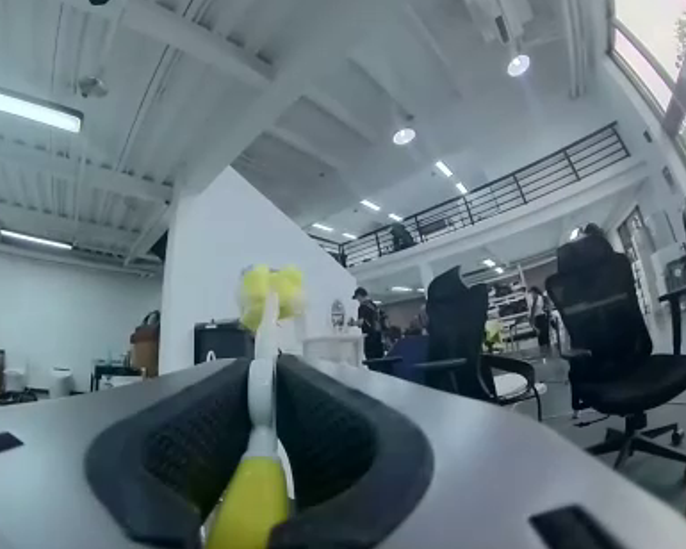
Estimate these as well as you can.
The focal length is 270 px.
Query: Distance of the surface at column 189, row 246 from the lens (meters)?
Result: Maybe 2.27 m.
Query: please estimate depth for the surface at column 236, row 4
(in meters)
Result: About 0.97 m.
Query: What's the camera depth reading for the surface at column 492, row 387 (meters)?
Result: Approximately 1.50 m.
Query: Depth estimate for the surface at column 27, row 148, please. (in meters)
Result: 1.27 m.
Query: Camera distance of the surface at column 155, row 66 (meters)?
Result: It's roughly 1.16 m from the lens.
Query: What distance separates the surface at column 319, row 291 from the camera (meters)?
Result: Estimated at 4.80 m.
